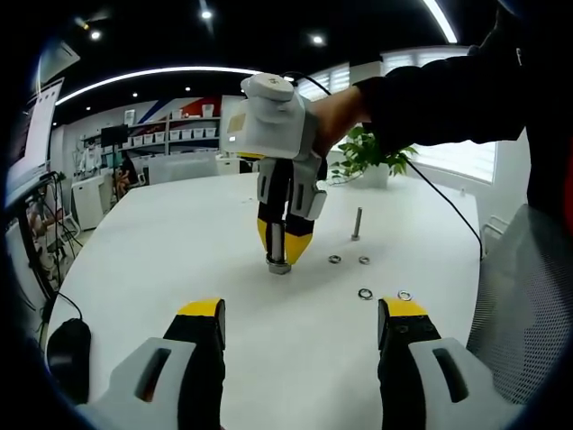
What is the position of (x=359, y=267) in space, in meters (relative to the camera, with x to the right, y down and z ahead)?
(0.104, 0.074, 0.250)

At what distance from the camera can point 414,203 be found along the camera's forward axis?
620mm

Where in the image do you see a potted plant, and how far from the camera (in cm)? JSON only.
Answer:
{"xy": [370, 160], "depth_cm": 80.9}

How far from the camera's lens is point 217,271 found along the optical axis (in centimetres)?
23.4

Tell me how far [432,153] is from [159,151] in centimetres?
574.6

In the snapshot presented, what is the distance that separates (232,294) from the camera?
19.7 centimetres

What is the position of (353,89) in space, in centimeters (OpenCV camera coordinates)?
(7.7, -14.9, 18.0)

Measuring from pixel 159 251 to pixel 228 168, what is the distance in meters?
2.74

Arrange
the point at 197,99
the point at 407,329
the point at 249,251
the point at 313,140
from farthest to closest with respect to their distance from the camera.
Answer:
the point at 197,99, the point at 249,251, the point at 313,140, the point at 407,329

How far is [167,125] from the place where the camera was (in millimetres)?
3967

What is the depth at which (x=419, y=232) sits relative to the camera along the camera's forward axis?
36.7cm

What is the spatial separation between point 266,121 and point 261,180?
107 mm

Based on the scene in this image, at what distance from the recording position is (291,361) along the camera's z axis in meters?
0.12

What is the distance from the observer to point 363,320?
0.522ft

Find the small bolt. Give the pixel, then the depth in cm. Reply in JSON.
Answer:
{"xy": [358, 224], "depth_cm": 32.1}

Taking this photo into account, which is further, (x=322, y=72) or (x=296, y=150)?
(x=322, y=72)

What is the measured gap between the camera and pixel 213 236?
1.089 feet

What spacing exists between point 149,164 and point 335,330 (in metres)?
1.20
